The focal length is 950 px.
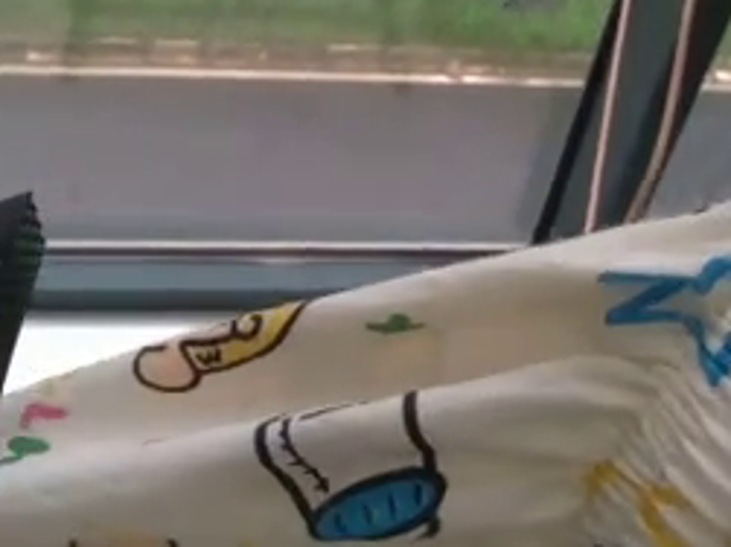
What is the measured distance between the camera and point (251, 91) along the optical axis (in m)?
1.41

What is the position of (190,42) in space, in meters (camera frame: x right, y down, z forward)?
(-0.251, -0.331, 1.329)

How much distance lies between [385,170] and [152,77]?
409 mm

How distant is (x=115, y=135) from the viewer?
4.693ft

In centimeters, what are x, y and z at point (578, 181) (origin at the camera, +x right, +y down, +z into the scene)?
(33.9, -14.9, 153.8)

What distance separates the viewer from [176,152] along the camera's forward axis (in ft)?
4.82

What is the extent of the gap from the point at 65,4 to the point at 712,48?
85.9 cm

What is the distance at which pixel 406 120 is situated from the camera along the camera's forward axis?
148.2cm

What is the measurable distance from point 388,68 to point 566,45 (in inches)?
10.60

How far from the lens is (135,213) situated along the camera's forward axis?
154.7cm

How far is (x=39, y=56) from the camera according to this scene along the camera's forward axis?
1.31m

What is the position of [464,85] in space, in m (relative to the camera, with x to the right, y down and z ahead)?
(0.149, -0.289, 1.450)

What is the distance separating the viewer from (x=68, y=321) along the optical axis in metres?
1.54

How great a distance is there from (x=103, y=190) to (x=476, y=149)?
607 millimetres

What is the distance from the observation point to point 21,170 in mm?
1453

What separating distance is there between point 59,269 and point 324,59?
1.848ft

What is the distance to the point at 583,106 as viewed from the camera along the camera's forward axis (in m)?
1.50
